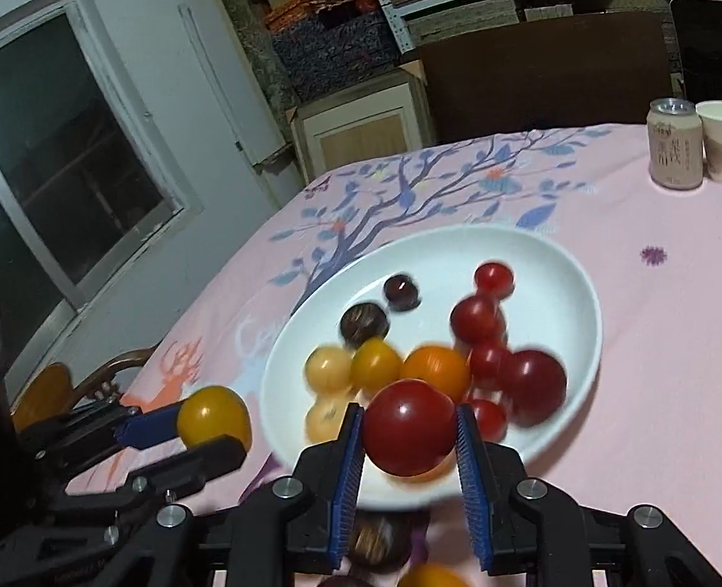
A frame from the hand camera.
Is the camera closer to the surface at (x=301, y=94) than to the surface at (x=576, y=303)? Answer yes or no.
no
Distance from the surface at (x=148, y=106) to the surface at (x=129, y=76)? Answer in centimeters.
Somewhere around 15.1 cm.
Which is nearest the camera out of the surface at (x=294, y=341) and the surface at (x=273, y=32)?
That would be the surface at (x=294, y=341).
